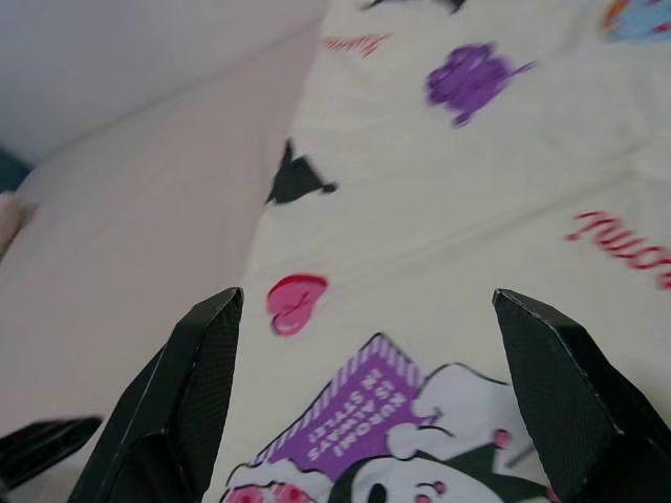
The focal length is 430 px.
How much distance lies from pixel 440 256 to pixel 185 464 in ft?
1.009

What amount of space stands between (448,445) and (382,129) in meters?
0.343

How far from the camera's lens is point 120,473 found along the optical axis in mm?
59

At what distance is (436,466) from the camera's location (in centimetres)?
26.2

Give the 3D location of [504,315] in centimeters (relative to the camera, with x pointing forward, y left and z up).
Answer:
(10.7, -4.4, -1.8)

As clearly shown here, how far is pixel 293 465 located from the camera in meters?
0.311

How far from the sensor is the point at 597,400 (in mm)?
68

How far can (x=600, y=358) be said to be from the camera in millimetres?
76

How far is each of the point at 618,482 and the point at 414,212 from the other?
337 mm

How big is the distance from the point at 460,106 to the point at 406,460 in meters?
0.344

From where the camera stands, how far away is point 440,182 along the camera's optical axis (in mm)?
401

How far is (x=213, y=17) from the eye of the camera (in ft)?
2.938

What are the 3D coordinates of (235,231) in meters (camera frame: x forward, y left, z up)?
(0.638, 0.143, 0.022)

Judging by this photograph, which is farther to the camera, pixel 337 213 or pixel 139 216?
pixel 139 216

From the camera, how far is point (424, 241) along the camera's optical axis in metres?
0.371

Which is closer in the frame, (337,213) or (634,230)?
(634,230)

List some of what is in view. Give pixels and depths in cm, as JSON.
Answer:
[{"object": "cartoon prints", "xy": [346, 420], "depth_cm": 31.0}]

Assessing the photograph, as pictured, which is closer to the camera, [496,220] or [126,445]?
[126,445]
